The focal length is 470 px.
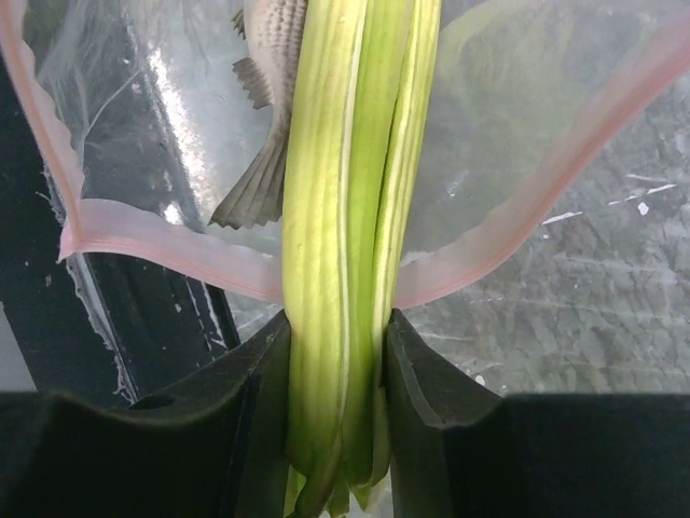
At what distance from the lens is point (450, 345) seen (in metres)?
0.284

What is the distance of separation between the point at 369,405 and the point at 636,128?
244 millimetres

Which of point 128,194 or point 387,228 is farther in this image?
point 128,194

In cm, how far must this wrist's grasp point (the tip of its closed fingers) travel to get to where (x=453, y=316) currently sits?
14.9

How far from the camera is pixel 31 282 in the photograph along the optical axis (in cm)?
27.6

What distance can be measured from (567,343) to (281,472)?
22.4cm

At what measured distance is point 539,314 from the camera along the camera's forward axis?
28.2cm

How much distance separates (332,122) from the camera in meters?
0.125

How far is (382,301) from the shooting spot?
0.130m

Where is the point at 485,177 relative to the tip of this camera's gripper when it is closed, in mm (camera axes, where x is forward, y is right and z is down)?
(121, 83, -66)

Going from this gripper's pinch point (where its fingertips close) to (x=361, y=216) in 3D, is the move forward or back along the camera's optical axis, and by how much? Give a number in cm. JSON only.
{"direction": "back", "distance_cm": 2.2}

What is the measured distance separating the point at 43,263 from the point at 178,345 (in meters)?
0.090

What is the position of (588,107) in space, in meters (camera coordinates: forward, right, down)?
(0.265, 0.141, -0.088)

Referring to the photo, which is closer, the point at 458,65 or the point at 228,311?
the point at 458,65

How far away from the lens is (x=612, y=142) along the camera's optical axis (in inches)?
10.52

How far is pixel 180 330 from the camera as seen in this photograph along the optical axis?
11.11 inches

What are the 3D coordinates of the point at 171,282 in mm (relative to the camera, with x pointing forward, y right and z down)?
(278, -101, 14)

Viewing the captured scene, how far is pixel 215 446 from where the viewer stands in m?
0.067

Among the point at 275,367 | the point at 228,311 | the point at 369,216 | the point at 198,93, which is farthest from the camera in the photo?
the point at 228,311

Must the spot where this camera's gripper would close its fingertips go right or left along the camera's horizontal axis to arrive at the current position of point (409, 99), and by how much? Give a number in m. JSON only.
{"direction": "right", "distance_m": 0.019}

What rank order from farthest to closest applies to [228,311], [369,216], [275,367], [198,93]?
[228,311]
[198,93]
[369,216]
[275,367]

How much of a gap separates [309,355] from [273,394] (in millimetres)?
18

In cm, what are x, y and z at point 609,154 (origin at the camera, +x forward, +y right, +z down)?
(26.8, 15.6, -6.1)

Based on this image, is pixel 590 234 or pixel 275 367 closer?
pixel 275 367

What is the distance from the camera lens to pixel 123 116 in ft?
0.864
